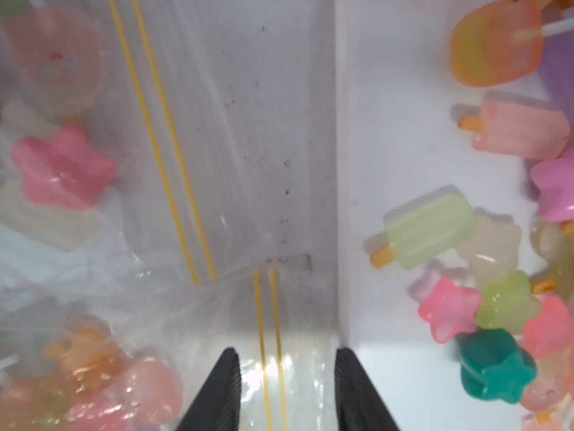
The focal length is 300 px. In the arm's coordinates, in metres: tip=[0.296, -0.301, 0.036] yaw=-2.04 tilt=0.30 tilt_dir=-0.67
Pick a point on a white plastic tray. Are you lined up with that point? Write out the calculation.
White plastic tray: at (405, 151)
Spot straight below the gripper: (290, 333)
Error right in the image ≈ 0.036 m
Error up in the image ≈ 0.062 m
Image right, in the arm's axes = (cos(yaw), sin(yaw)) = (cos(-2.04), sin(-2.04)) = (-0.452, -0.892)
Image up, in the arm's axes = (-sin(yaw), cos(yaw)) = (0.892, -0.452)
Move = error right × image right + error up × image up = 0.036 × (-0.452, -0.892) + 0.062 × (0.892, -0.452) = (0.039, -0.060) m
Goal = tip + move = (0.296, -0.301) + (0.039, -0.060) = (0.335, -0.361) m
Distance to move = √(0.039² + (-0.060)²) = 0.072 m
Lined up (within 0.02 m)? 0.072 ≥ 0.02, so no
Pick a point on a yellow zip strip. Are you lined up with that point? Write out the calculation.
Yellow zip strip: at (156, 75)
Spot straight below the gripper: (290, 333)
Error right in the image ≈ -0.039 m
Error up in the image ≈ 0.083 m
Image right, in the arm's axes = (cos(yaw), sin(yaw)) = (cos(-2.04), sin(-2.04)) = (-0.452, -0.892)
Image up, in the arm's axes = (-sin(yaw), cos(yaw)) = (0.892, -0.452)
Move = error right × image right + error up × image up = -0.039 × (-0.452, -0.892) + 0.083 × (0.892, -0.452) = (0.092, -0.003) m
Goal = tip + move = (0.296, -0.301) + (0.092, -0.003) = (0.388, -0.304) m
Distance to move = √(0.092² + (-0.003)²) = 0.092 m
Lined up (within 0.02 m)? 0.092 ≥ 0.02, so no
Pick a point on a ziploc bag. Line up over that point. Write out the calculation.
Ziploc bag: at (51, 155)
Spot straight below the gripper: (290, 333)
Error right in the image ≈ -0.066 m
Error up in the image ≈ 0.062 m
Image right, in the arm's axes = (cos(yaw), sin(yaw)) = (cos(-2.04), sin(-2.04)) = (-0.452, -0.892)
Image up, in the arm's axes = (-sin(yaw), cos(yaw)) = (0.892, -0.452)
Move = error right × image right + error up × image up = -0.066 × (-0.452, -0.892) + 0.062 × (0.892, -0.452) = (0.085, 0.031) m
Goal = tip + move = (0.296, -0.301) + (0.085, 0.031) = (0.381, -0.270) m
Distance to move = √(0.085² + 0.031²) = 0.090 m
Lined up to begin with (within 0.02 m)? 0.090 ≥ 0.02, so no
